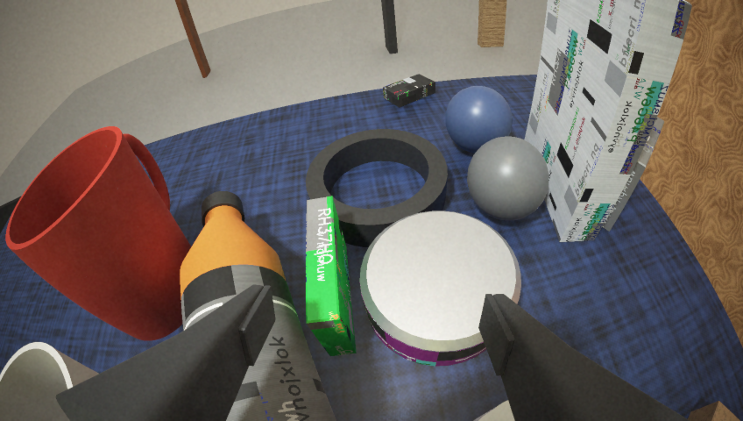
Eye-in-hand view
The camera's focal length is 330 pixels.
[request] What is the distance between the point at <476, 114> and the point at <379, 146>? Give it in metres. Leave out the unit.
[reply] 0.082
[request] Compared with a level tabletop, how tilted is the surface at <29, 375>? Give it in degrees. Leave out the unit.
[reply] 90
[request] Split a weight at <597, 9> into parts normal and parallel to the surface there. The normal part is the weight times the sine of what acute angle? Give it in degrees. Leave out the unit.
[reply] 0
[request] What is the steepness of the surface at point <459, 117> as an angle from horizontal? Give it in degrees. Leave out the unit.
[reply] 64
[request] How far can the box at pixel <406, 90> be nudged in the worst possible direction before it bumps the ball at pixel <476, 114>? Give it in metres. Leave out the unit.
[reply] 0.069
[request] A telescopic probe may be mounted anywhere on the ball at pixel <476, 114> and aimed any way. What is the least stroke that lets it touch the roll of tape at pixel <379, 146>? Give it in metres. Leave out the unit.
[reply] 0.021
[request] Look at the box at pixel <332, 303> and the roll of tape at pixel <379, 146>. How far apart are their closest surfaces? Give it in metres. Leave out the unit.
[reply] 0.003
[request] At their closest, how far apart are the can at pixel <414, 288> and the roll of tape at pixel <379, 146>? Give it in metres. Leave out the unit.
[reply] 0.004
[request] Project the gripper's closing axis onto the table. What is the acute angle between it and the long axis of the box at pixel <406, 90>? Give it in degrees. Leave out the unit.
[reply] 36
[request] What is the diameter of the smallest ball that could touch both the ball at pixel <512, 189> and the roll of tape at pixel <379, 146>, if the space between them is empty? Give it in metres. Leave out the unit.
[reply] 0.014
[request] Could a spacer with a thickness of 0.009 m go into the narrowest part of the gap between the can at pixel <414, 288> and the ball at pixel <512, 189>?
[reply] Yes.
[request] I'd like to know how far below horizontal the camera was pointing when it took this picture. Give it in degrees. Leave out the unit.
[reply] 48
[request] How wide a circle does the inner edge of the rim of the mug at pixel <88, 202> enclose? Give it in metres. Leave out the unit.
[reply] 0.088
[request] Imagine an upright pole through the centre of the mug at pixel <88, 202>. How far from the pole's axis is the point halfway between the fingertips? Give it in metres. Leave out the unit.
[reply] 0.178
